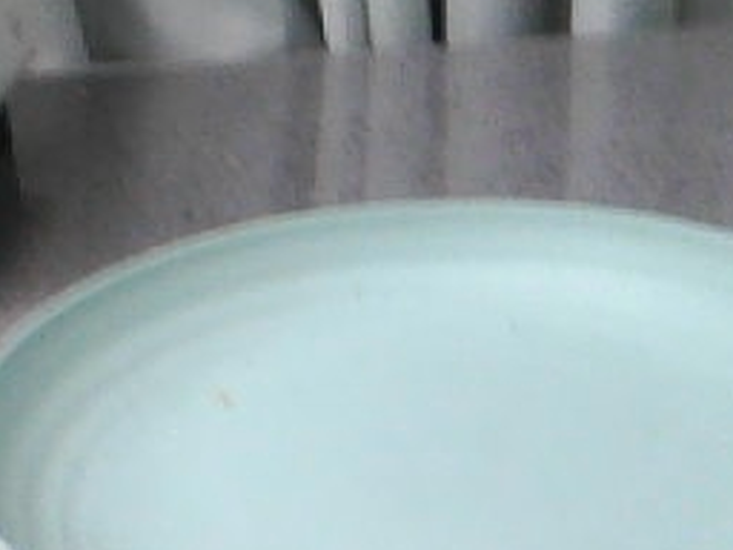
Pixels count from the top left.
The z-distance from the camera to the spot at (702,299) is 33.8 centimetres.
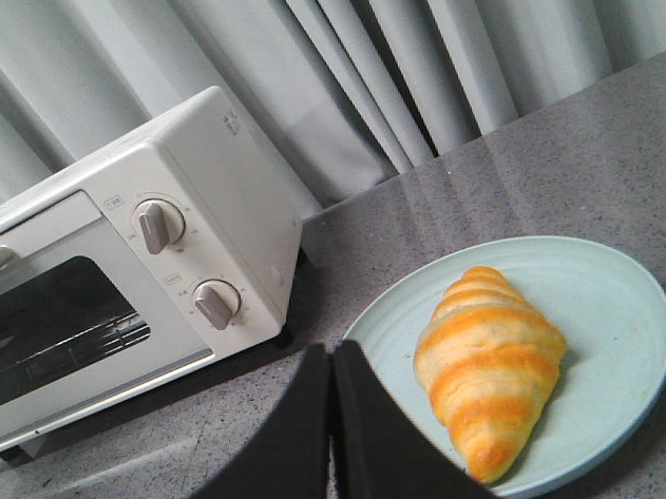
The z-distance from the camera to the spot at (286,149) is 59.6 centimetres.
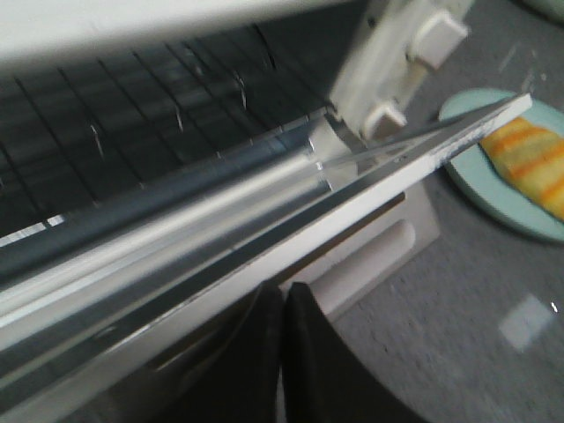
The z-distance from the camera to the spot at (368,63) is 27.5 centimetres.
